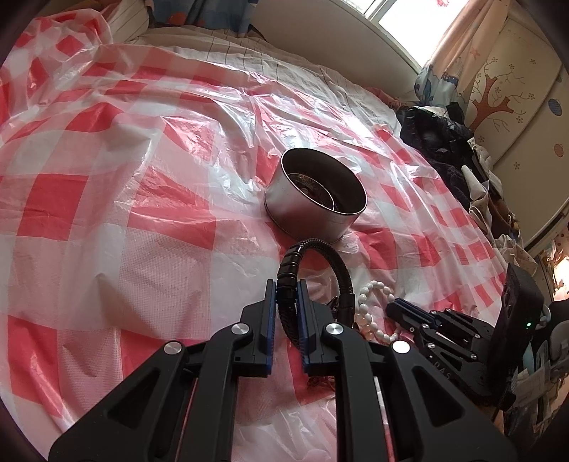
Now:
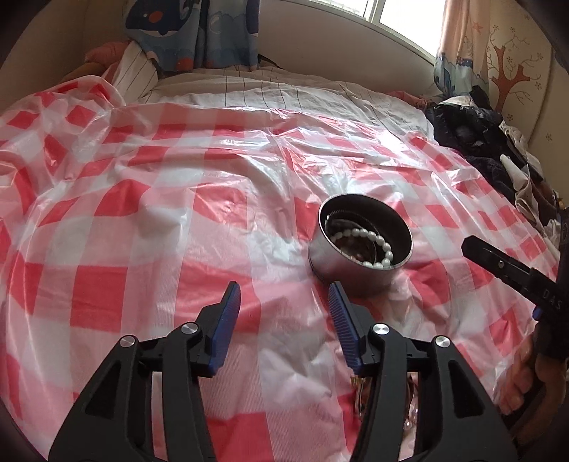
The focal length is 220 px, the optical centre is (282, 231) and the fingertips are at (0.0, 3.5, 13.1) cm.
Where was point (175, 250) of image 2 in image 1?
[141, 157]
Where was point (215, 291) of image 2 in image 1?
[173, 202]
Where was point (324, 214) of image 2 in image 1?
[286, 160]
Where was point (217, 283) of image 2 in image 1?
[176, 196]
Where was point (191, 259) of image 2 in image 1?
[154, 170]
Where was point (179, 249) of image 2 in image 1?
[145, 158]
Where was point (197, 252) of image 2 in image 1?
[161, 167]
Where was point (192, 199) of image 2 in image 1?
[163, 125]
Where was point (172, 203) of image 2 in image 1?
[144, 125]
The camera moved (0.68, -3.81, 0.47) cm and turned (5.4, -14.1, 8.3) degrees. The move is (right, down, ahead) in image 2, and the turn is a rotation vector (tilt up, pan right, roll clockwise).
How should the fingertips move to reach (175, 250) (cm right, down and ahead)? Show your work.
Same point in image 1: (141, 157)
Lens distortion: too large to triangulate
Depth by eye ≈ 14.4 cm
Right of the camera ≈ -7.7 cm
Down from the camera ≈ 1.4 cm
Offset = (right, down, depth) - fingertips = (-7.7, 1.4, 14.4) - (0.0, 3.5, 13.1) = (-7.7, -2.1, 1.3) cm
Between the fingers? no
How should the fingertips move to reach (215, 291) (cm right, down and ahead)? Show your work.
Same point in image 1: (173, 202)
Lens distortion: too large to triangulate
Depth by eye ≈ 14.0 cm
Right of the camera ≈ -4.5 cm
Down from the camera ≈ 4.1 cm
Offset = (right, down, depth) - fingertips = (-4.5, 4.1, 14.0) - (0.0, 3.5, 13.1) = (-4.5, 0.6, 0.9) cm
Between the fingers? maybe
